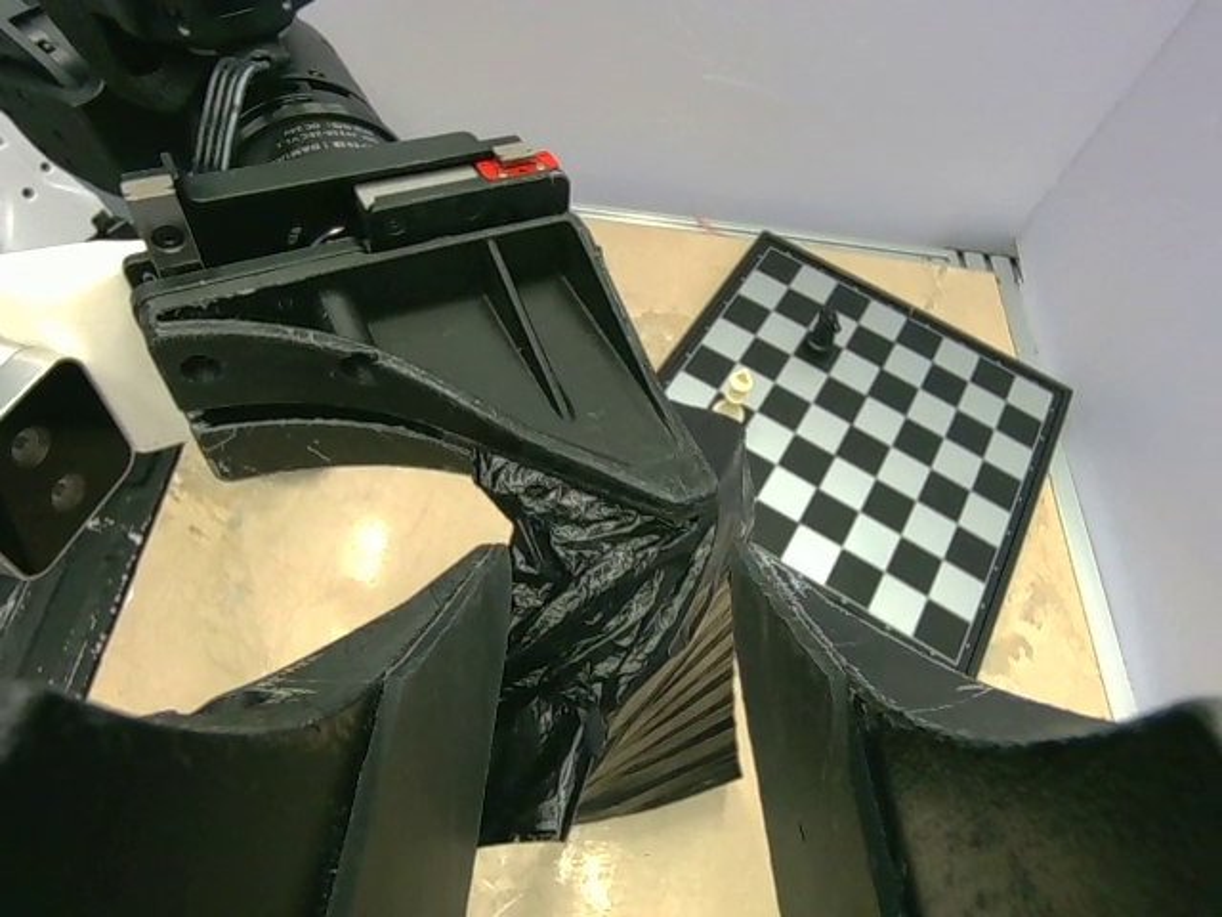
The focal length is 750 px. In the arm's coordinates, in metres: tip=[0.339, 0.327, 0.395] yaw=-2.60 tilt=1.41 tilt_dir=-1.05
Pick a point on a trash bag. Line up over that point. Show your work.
Trash bag: pixel (617, 688)
Where the gripper would land: (605, 605)
Gap right in the picture ≈ 0.005 m
Gap up in the picture ≈ -0.016 m
Picture right, in the arm's axes = (cos(yaw), sin(yaw)) = (cos(-2.60), sin(-2.60)) = (-0.857, -0.516)
Picture up, in the arm's axes = (-sin(yaw), cos(yaw)) = (0.516, -0.857)
Move = gap right × picture right + gap up × picture up = 0.005 × (-0.857, -0.516) + (-0.016) × (0.516, -0.857) = (-0.013, 0.011) m
Target = tip + move = (0.339, 0.327) + (-0.013, 0.011) = (0.326, 0.338) m
Distance to move = √((-0.013)² + 0.011²) = 0.017 m
Already lined up (within 0.02 m)? 0.017 < 0.02, so yes
